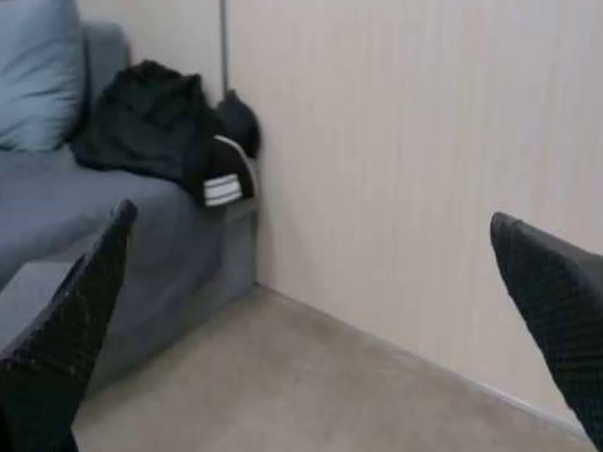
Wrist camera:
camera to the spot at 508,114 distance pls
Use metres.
approx. 0.709 metres
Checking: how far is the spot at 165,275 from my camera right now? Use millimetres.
approx. 834 millimetres
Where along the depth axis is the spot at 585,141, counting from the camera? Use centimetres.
approx. 65.4 centimetres
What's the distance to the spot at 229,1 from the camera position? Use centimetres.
approx. 103.7 centimetres
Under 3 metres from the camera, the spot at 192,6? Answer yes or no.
yes
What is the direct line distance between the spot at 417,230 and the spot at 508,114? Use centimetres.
approx. 22.6 centimetres
